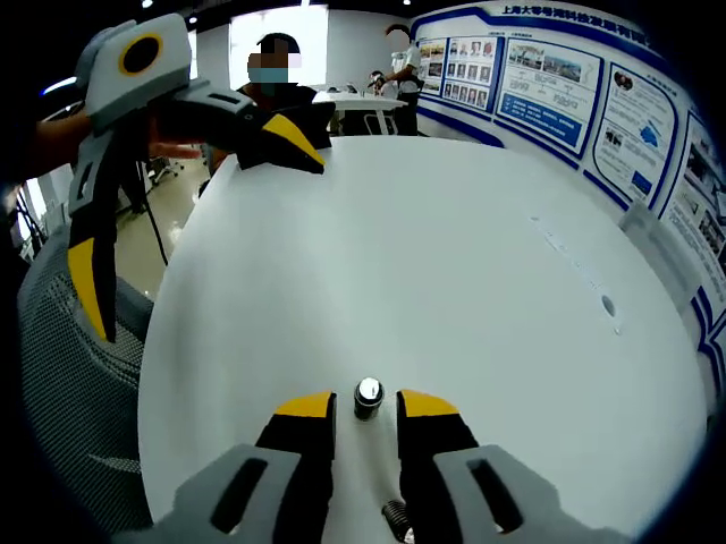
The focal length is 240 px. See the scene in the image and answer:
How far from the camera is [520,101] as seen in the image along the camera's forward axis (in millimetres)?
1524

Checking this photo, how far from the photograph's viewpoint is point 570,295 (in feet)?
0.773

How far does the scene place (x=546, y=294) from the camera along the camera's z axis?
23.5 cm

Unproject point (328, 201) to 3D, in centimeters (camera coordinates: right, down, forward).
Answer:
(-5.7, -11.7, 33.6)

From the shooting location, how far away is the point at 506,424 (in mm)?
140

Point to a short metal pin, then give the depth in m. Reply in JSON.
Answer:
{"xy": [369, 397], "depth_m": 0.108}

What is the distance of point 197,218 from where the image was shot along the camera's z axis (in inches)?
12.18

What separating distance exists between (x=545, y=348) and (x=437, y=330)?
0.398 feet

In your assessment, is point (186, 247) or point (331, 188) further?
point (331, 188)

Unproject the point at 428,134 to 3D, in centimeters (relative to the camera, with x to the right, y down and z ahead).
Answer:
(101.4, -244.1, 336.7)

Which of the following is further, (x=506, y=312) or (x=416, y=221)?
(x=416, y=221)

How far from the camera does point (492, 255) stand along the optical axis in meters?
0.274

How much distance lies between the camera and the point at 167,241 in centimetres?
150.3

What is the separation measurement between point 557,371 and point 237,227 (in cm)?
41.8

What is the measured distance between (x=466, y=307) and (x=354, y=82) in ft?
15.195

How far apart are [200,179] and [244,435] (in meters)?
3.341

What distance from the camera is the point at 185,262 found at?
241 mm

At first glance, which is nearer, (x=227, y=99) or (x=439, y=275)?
(x=227, y=99)
